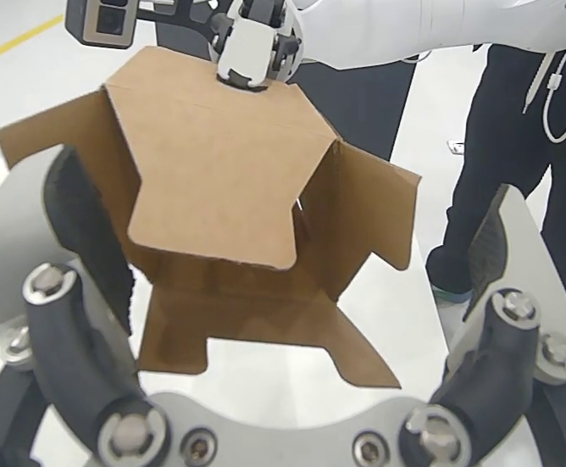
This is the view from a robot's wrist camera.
Please report the distance between the lens and the spot at pixel <441, 250>. Answer in cm.
The depth at the spot at pixel <441, 250> is 120 centimeters.
Estimate depth: the spot at pixel <181, 432>. Answer in cm.
The z-distance from the camera to the spot at pixel <181, 432> is 7 centimeters.
Please report the distance between the lens and the spot at pixel <412, 120>. Answer in cm.
The spot at pixel <412, 120> appears at a camera distance of 225 centimeters.
I need the actual distance from the spot at pixel <69, 333> to the spot at pixel <412, 120>, not the on-screen one. Answer in cm.
The direct distance between the spot at pixel <69, 333> and the spot at pixel <412, 120> works out to 240 centimeters.
camera to the spot at pixel <108, 352> distance pls
Answer in cm.
The spot at pixel <108, 352> has a depth from the camera of 8 centimeters.
Find the real distance, not the image one, between the spot at pixel <441, 250> and the spot at pixel <108, 352>. Answer in cm.
The real-world distance between the spot at pixel <441, 250> and the spot at pixel <108, 352> is approximately 123 centimeters.
Estimate the distance between the camera and the spot at pixel <69, 36>. Answer in cm.
The range from the camera to the spot at pixel <69, 36> is 265 centimeters.
